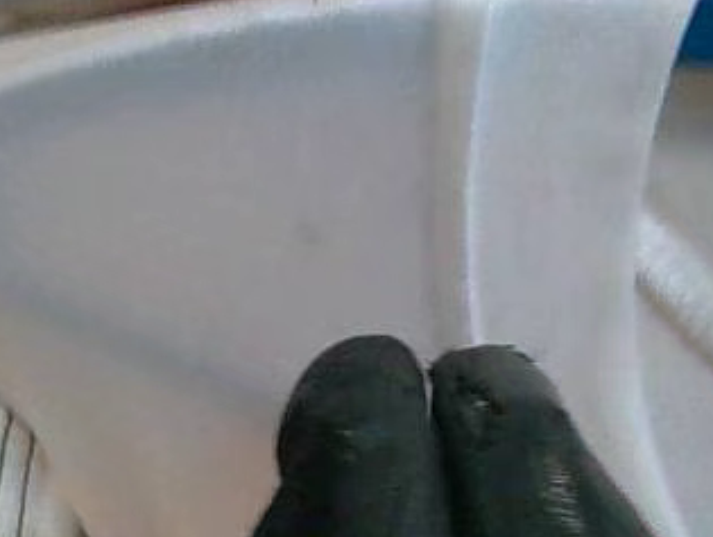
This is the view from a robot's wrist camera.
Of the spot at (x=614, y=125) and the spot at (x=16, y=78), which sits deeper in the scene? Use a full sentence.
Checking the spot at (x=614, y=125) against the spot at (x=16, y=78), the farther from the camera turns out to be the spot at (x=16, y=78).
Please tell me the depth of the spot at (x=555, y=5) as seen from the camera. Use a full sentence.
Looking through the camera, the spot at (x=555, y=5) is about 0.106 meters away.
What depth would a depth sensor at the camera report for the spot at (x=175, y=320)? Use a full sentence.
The spot at (x=175, y=320) sits 0.141 meters from the camera.
